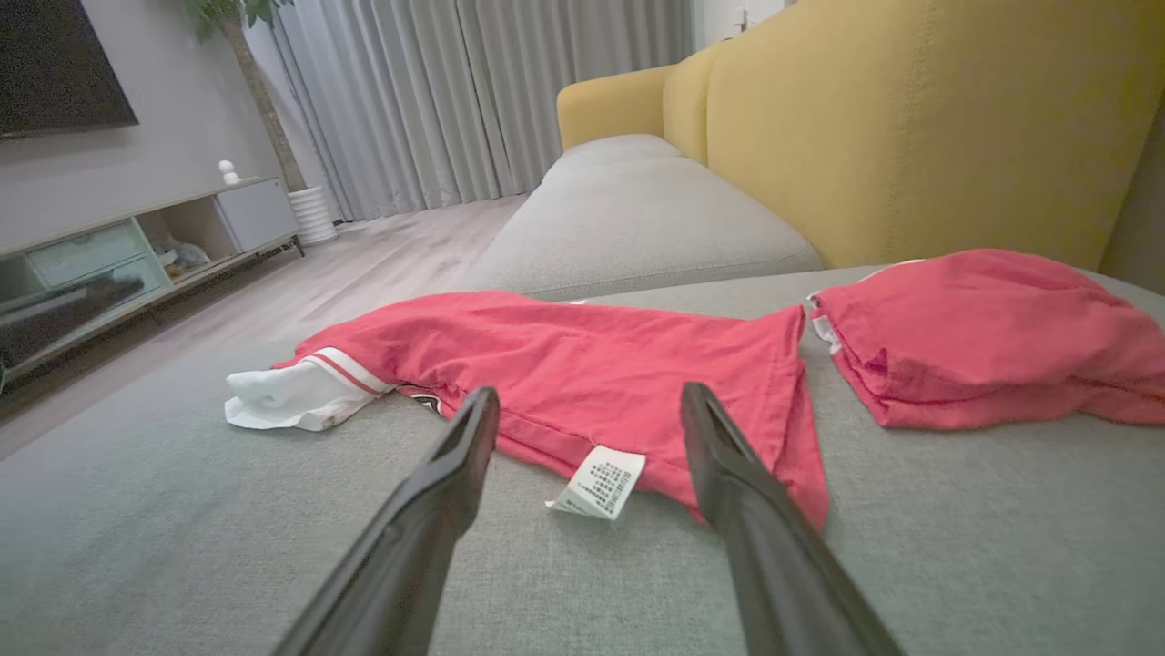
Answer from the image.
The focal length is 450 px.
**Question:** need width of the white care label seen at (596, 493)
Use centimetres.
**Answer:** Roughly 2.6 cm

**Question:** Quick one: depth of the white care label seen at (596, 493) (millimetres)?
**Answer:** Roughly 198 mm

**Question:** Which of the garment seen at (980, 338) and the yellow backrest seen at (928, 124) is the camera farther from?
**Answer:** The yellow backrest

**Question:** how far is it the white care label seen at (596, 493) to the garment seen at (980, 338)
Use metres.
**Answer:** Roughly 0.214 m

